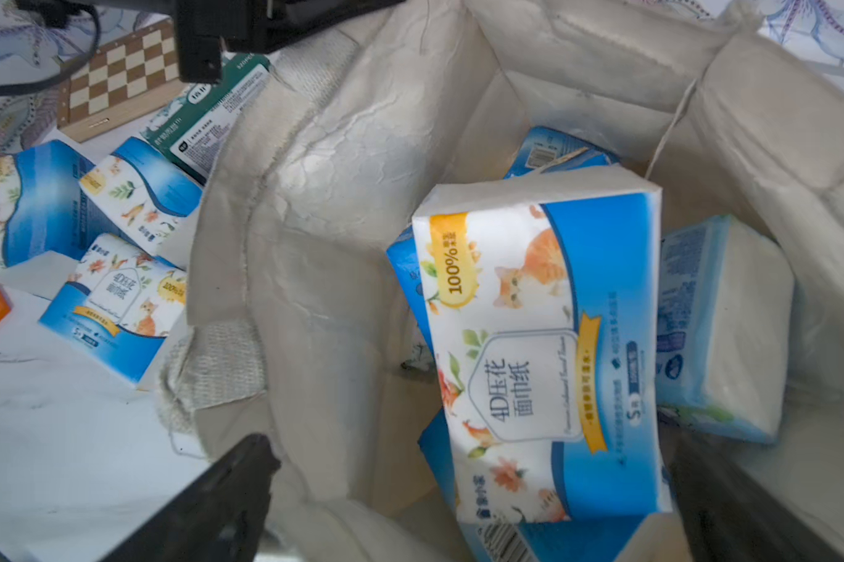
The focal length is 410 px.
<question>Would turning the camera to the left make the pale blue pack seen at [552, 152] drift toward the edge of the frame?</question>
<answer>Yes</answer>
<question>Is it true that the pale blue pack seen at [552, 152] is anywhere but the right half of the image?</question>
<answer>No</answer>
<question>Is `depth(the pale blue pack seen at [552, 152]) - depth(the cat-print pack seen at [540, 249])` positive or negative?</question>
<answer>Positive</answer>
